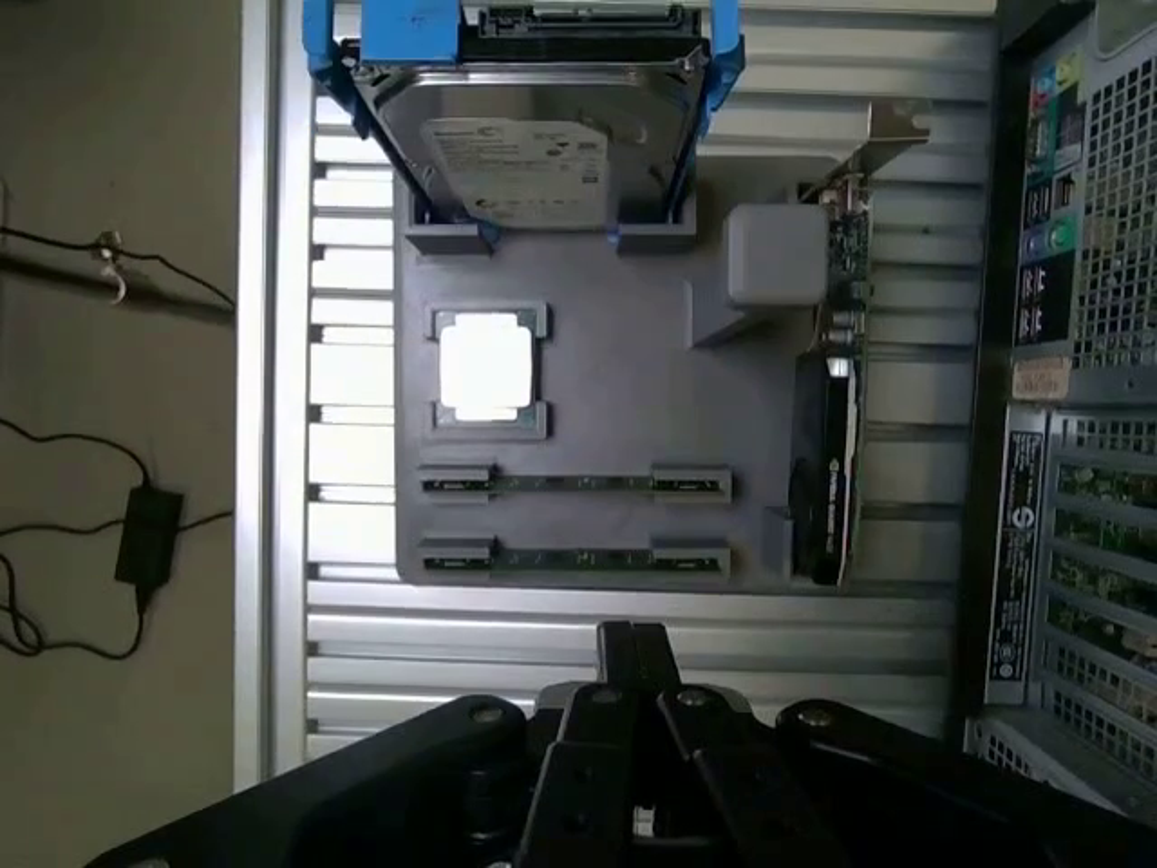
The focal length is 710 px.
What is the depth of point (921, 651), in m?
0.354
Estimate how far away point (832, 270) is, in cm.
27.8
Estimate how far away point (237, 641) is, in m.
0.358
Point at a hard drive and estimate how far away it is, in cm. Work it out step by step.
Location: (564, 118)
Edge pixels: (355, 120), (708, 116)
Size in pixels = sqrt((708 - 355)**2 + (120 - 116)**2) = 353 px
Real size ~ 10.9 cm
Depth = focal length * real size / size in pixels = 710 * 10.9 / 353 = 21.9 cm
